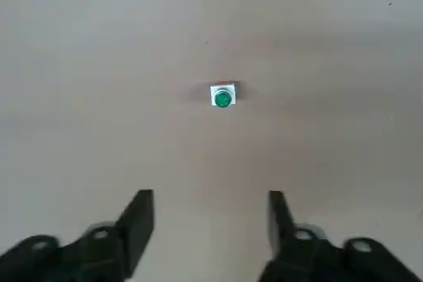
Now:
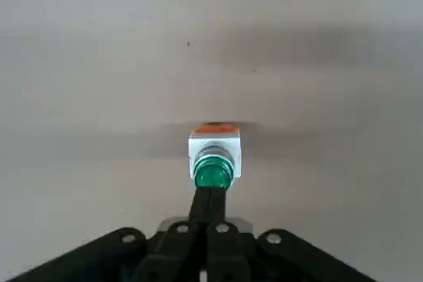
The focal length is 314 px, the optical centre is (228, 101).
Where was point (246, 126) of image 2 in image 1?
[242, 83]
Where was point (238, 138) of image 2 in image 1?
[233, 86]
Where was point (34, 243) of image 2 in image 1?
[129, 154]
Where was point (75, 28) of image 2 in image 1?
[151, 38]
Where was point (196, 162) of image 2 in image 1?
[215, 93]
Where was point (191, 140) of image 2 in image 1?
[212, 87]
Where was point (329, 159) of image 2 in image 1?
[282, 98]
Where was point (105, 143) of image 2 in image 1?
[167, 96]
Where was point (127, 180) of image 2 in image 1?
[178, 115]
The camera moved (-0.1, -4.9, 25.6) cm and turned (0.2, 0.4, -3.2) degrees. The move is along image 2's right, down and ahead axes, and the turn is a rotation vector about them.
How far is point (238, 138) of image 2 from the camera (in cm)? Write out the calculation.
Same point in image 1: (233, 86)
Lens distortion: small
With the camera's turn undone = (233, 86) rotated by (-0.2, -0.4, 3.2) degrees = (232, 87)
Disparity in y = 87 − 138 = -51 px
Pixels from centre = 87 − 101 = -14 px
Depth = (focal length × move down − pixels from centre × move ahead) ÷ disparity = (314 × (-4.9) − (-14) × 25.6) ÷ (-51) = (-1538.6 − (-358.4)) ÷ (-51) = -1180.2 ÷ (-51) = 23.1 cm
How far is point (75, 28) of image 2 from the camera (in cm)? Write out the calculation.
Same point in image 1: (151, 38)
Lens distortion: small
With the camera's turn undone = (151, 38) rotated by (-0.2, -0.4, 3.2) degrees = (152, 35)
Disparity in x = 152 − 75 = 77 px
Pixels from centre = 152 − 228 = -76 px
Depth = (focal length × move right − pixels from centre × move ahead) ÷ disparity = (314 × (-0.1) − (-76) × 25.6) ÷ 77 = (-31.4 − (-1945.6)) ÷ 77 = 1914.2 ÷ 77 = 24.9 cm
